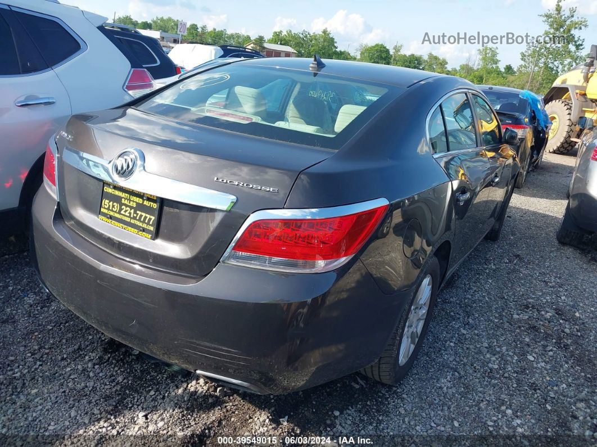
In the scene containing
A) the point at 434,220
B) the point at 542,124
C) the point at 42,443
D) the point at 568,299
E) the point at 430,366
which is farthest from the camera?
the point at 542,124

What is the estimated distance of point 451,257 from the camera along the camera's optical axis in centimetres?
302

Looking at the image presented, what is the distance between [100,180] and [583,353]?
317 cm

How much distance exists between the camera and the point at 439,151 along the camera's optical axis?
268 centimetres

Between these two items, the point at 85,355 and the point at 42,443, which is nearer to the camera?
the point at 42,443

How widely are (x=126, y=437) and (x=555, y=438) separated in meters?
2.07

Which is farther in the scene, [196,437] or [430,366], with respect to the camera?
[430,366]

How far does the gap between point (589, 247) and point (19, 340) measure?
5.50 m

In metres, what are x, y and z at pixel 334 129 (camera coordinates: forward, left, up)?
(2.31, -0.17, 0.44)

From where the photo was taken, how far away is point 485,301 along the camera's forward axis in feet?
12.8

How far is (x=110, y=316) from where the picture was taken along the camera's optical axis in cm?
203

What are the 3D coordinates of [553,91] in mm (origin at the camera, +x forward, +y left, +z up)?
(14586, -7566, 3921)

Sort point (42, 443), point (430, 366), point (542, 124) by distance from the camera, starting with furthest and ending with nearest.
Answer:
point (542, 124), point (430, 366), point (42, 443)

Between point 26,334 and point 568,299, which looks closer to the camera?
point 26,334

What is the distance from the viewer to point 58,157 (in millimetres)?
2320

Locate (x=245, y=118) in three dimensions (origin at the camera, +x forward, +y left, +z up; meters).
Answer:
(2.42, 0.26, 0.52)

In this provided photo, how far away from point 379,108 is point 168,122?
3.33ft

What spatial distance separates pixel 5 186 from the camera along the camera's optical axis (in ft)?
10.5

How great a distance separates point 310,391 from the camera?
2.55 metres

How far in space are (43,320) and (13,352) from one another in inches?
13.1

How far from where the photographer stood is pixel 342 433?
2.31 m

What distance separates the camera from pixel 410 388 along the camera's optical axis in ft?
8.87

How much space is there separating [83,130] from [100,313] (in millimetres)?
829
